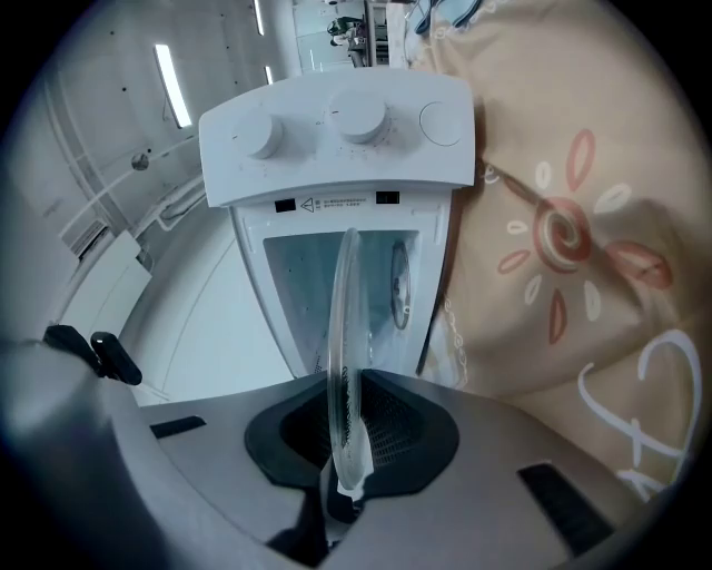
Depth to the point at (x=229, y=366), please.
70.9 cm
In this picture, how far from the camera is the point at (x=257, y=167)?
10.9 cm
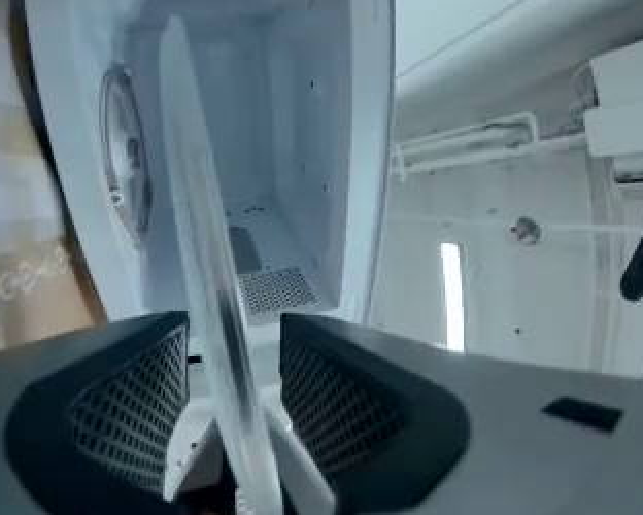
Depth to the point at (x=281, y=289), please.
32.5 cm
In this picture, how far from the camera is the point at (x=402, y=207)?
442.4 cm
